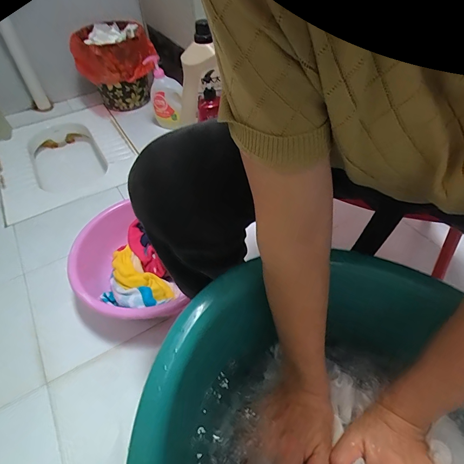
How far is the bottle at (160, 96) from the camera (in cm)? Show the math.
Opposite edges: (156, 55), (172, 129)
True size ~ 26.2 cm
Size in the image = sqrt((172 - 156)**2 + (129 - 55)**2) = 76 px
Focal length ~ 320 px
Depth = focal length * true size / size in the image = 320 * 26.2 / 76 = 110.3 cm
